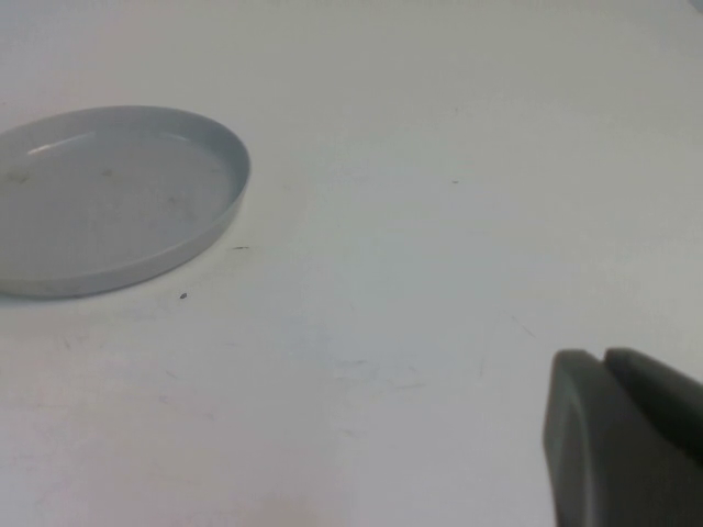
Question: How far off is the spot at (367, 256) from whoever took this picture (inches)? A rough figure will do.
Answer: about 15 in

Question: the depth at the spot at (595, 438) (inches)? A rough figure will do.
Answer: about 3 in

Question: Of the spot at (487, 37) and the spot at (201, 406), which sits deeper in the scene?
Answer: the spot at (487, 37)

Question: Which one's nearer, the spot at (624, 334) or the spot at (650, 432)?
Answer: the spot at (650, 432)

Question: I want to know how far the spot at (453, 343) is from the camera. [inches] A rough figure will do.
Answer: about 13 in

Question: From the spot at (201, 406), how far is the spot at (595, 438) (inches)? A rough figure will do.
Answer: about 9 in

